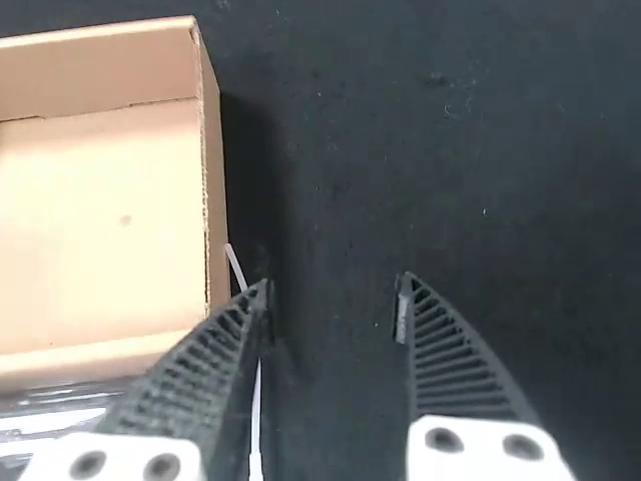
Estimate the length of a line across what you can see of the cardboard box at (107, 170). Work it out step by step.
Real span ≈ 14.7 cm
Opposite edges: (101, 26), (116, 375)
Apparent span = sqrt((116 - 101)^2 + (375 - 26)^2) = 349 px
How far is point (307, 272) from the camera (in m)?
0.208
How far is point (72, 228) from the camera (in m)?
0.222
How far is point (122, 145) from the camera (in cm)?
23.7
